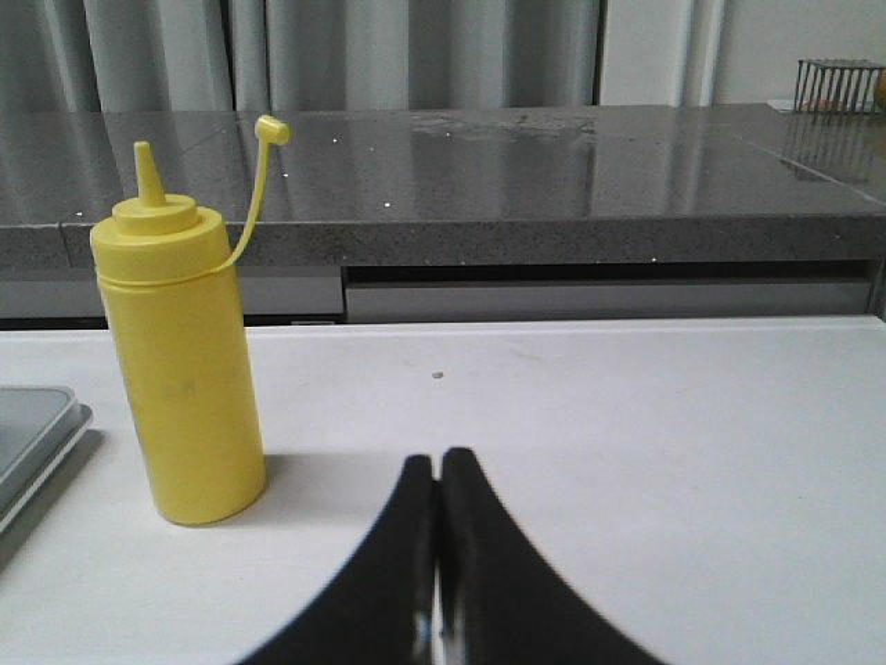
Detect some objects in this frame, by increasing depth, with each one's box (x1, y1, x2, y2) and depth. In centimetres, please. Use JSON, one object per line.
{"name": "yellow squeeze bottle", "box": [90, 116, 289, 525], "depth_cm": 31.6}
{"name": "gray tray", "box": [0, 387, 91, 533], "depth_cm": 40.1}
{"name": "black wire basket", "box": [793, 60, 886, 116], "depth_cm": 101.5}

